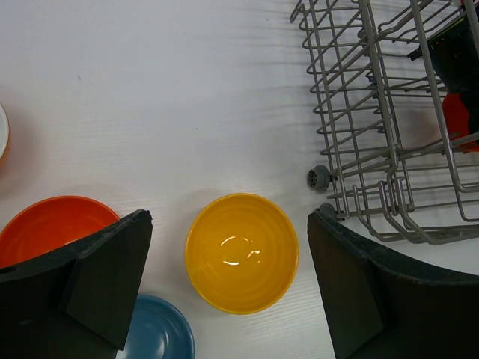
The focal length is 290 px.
With respect to the gripper tips, the lateral displacement of the blue bowl at (160, 334) is 8.0 cm left.
The camera sees the blue bowl at (160, 334) at a depth of 30.6 cm.
The distance separating the dish rack at (432, 187) from the fingertips is 41.4 cm.
Measured left/right from the fingertips, the yellow bowl at (242, 250) sits 0.7 cm right.
Along the gripper's pointing direction, the yellow bowl at (242, 250) lies ahead of the fingertips by 7.1 cm.
